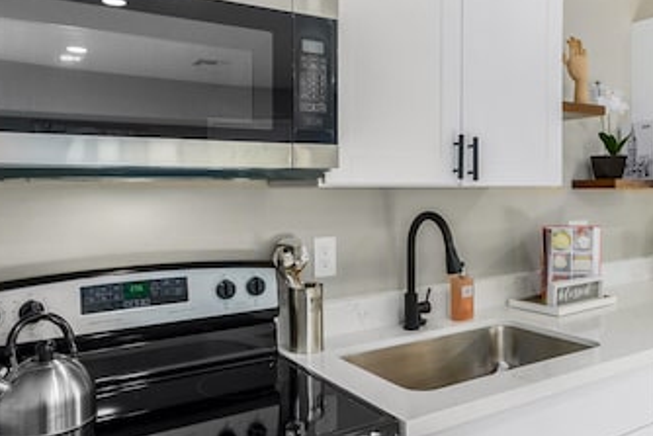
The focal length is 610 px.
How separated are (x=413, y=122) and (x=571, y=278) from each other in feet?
3.20

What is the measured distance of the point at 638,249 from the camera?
2.77 meters

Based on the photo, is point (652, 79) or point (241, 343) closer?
point (241, 343)

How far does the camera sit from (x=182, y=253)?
1.66 m

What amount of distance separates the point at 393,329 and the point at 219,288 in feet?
1.97

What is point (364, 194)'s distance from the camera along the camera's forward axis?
1.96 m

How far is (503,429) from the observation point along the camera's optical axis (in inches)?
56.0

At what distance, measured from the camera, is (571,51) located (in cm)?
227

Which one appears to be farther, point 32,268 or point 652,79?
point 652,79

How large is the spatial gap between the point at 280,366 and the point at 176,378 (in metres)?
0.26

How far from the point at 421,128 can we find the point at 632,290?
4.83ft

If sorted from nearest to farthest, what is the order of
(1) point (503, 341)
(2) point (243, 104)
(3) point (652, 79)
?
(2) point (243, 104) → (1) point (503, 341) → (3) point (652, 79)

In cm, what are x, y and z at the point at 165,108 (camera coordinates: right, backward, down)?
(-32, -123, -22)

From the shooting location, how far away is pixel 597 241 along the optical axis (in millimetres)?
2194

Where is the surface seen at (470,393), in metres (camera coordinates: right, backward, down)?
(0.32, -1.39, 0.39)

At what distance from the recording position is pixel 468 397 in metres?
1.37

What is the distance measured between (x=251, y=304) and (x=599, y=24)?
1.97 meters

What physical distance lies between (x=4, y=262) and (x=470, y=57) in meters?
1.33

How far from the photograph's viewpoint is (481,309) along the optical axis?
2.20 m

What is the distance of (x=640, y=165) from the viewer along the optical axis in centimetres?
264

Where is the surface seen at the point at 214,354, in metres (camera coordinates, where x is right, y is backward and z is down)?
(-0.28, -1.59, 0.35)

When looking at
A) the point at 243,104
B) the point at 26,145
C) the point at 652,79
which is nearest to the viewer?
the point at 26,145
